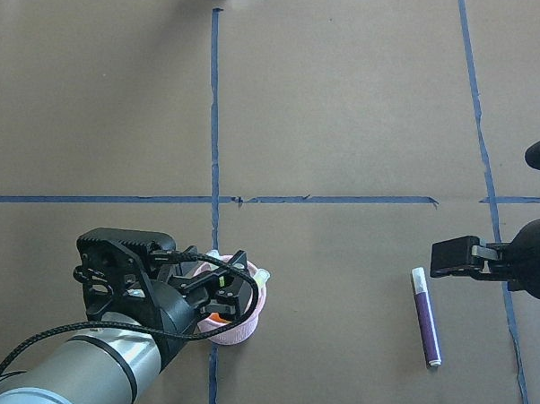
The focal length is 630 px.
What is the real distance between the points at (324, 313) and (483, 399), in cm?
22.7
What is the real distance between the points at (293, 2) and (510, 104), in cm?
38.0
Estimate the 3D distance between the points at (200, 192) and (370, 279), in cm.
27.0
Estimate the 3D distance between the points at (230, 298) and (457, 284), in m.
0.419
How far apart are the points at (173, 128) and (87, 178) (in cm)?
14.9
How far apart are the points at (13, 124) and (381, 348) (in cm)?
62.3
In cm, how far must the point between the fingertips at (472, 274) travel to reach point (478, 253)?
11.7
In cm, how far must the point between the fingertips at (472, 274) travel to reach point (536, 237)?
15.7
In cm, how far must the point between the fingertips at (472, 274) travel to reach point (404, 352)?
18.3
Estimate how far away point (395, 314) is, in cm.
83.8
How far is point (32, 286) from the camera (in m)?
0.850
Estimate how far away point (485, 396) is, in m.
0.798
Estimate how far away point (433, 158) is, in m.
0.927
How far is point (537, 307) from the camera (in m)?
0.846
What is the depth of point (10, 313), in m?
0.833
